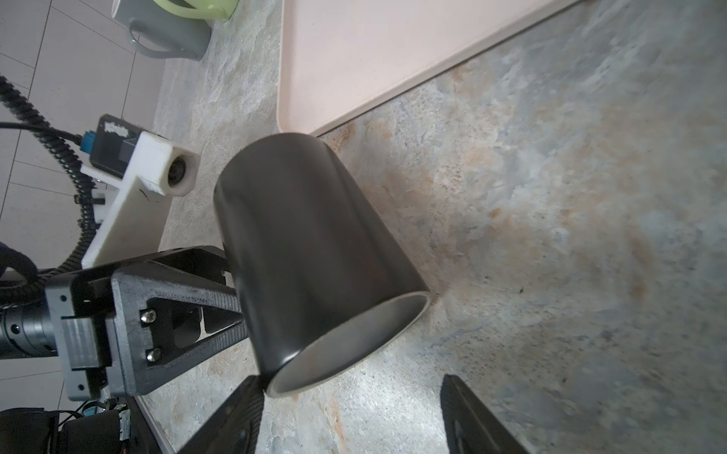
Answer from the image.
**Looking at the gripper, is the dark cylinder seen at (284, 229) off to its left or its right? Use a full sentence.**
To line up with the dark cylinder seen at (284, 229), the gripper must shift left.

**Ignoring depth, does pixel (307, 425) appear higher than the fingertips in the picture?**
No.

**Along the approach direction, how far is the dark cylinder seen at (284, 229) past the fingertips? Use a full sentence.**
The gripper's remaining advance to be level with the dark cylinder seen at (284, 229) is 3.5 cm.

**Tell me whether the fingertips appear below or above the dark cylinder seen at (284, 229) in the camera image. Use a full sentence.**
In the camera image, the fingertips are below the dark cylinder seen at (284, 229).

